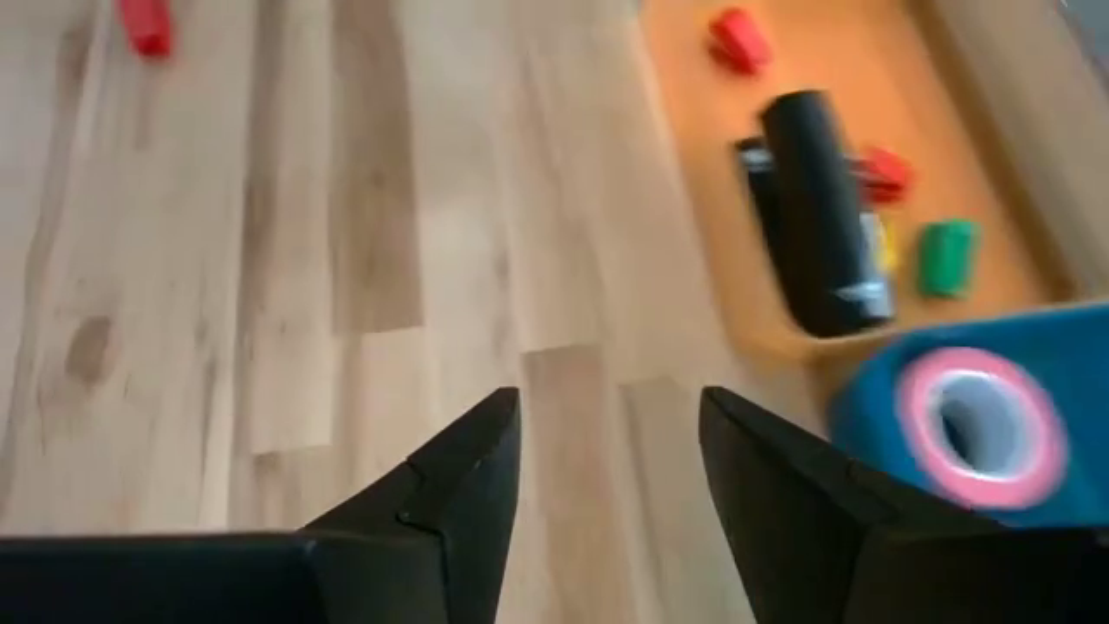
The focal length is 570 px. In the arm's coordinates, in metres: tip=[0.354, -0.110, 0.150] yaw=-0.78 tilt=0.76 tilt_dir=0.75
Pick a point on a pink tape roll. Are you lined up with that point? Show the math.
Pink tape roll: pixel (983, 430)
Where the gripper would land, going straight down: (574, 486)
Gap right in the image ≈ 0.165 m
Gap up in the image ≈ 0.018 m
Image right, in the arm's axes = (cos(yaw), sin(yaw)) = (cos(-0.78), sin(-0.78)) = (0.711, -0.703)
Image up, in the arm's axes = (-sin(yaw), cos(yaw)) = (0.703, 0.711)
Move = gap right × image right + gap up × image up = 0.165 × (0.711, -0.703) + 0.018 × (0.703, 0.711) = (0.130, -0.103) m
New position = tip + move = (0.354, -0.110) + (0.130, -0.103) = (0.484, -0.213) m
Distance to move = √(0.130² + (-0.103)²) = 0.166 m
Lined up (within 0.02 m)? 0.166 ≥ 0.02, so no
